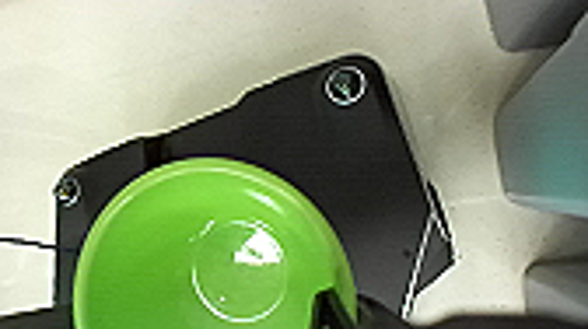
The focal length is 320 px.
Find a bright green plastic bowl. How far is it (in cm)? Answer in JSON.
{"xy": [211, 253], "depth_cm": 17.2}
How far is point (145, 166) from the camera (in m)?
0.555
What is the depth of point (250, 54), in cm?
80.7
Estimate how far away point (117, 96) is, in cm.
90.1
